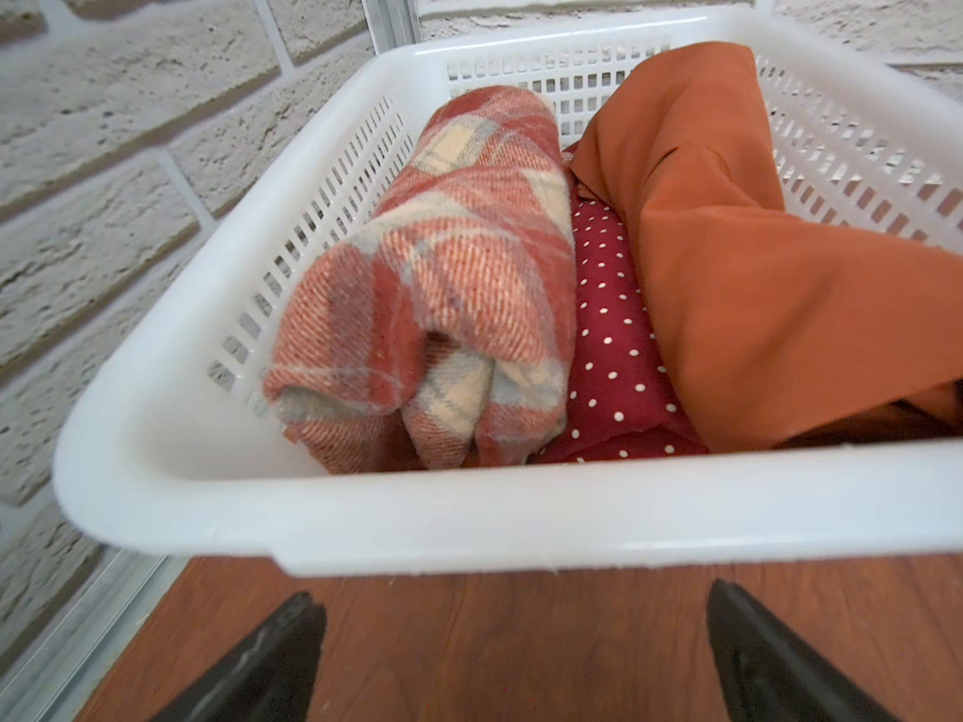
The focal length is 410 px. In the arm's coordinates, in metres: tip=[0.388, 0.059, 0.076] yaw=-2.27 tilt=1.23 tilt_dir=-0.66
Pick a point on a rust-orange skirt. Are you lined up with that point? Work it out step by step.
Rust-orange skirt: pixel (795, 282)
Going straight down, the gripper lands at: (520, 600)
Error right in the picture ≈ 0.081 m
Error up in the picture ≈ 0.067 m
Picture right, in the arm's axes = (cos(yaw), sin(yaw)) = (cos(-2.27), sin(-2.27)) = (-0.644, -0.765)
Picture up, in the arm's axes = (-sin(yaw), cos(yaw)) = (0.765, -0.644)
Move = error right × picture right + error up × picture up = 0.081 × (-0.644, -0.765) + 0.067 × (0.765, -0.644) = (-0.001, -0.105) m
Goal = tip + move = (0.388, 0.059) + (-0.001, -0.105) = (0.387, -0.046) m
Length of the move = √((-0.001)² + (-0.105)²) = 0.105 m
Lined up (within 0.02 m)? 0.105 ≥ 0.02, so no
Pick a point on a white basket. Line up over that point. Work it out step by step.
White basket: pixel (514, 519)
Going straight down, the gripper lands at: (520, 600)
Error right in the picture ≈ 0.001 m
Error up in the picture ≈ 0.008 m
Picture right, in the arm's axes = (cos(yaw), sin(yaw)) = (cos(-2.27), sin(-2.27)) = (-0.644, -0.765)
Picture up, in the arm's axes = (-sin(yaw), cos(yaw)) = (0.765, -0.644)
Move = error right × picture right + error up × picture up = 0.001 × (-0.644, -0.765) + 0.008 × (0.765, -0.644) = (0.005, -0.006) m
Goal = tip + move = (0.388, 0.059) + (0.005, -0.006) = (0.393, 0.053) m
Length of the move = √(0.005² + (-0.006)²) = 0.008 m
Lined up already (within 0.02 m)? 0.008 < 0.02, so yes
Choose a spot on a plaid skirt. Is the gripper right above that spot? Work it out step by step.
Plaid skirt: pixel (451, 282)
Going straight down, the gripper lands at: (520, 600)
Error right in the picture ≈ -0.014 m
Error up in the picture ≈ 0.062 m
Picture right, in the arm's axes = (cos(yaw), sin(yaw)) = (cos(-2.27), sin(-2.27)) = (-0.644, -0.765)
Picture up, in the arm's axes = (-sin(yaw), cos(yaw)) = (0.765, -0.644)
Move = error right × picture right + error up × picture up = -0.014 × (-0.644, -0.765) + 0.062 × (0.765, -0.644) = (0.056, -0.029) m
Goal = tip + move = (0.388, 0.059) + (0.056, -0.029) = (0.444, 0.030) m
Length of the move = √(0.056² + (-0.029)²) = 0.063 m
Lined up (within 0.02 m)? 0.063 ≥ 0.02, so no
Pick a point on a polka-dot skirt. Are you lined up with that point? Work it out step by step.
Polka-dot skirt: pixel (608, 326)
Going straight down, the gripper lands at: (520, 600)
Error right in the picture ≈ 0.036 m
Error up in the picture ≈ 0.100 m
Picture right, in the arm's axes = (cos(yaw), sin(yaw)) = (cos(-2.27), sin(-2.27)) = (-0.644, -0.765)
Picture up, in the arm's axes = (-sin(yaw), cos(yaw)) = (0.765, -0.644)
Move = error right × picture right + error up × picture up = 0.036 × (-0.644, -0.765) + 0.100 × (0.765, -0.644) = (0.053, -0.092) m
Goal = tip + move = (0.388, 0.059) + (0.053, -0.092) = (0.441, -0.033) m
Length of the move = √(0.053² + (-0.092)²) = 0.106 m
Lined up (within 0.02 m)? 0.106 ≥ 0.02, so no
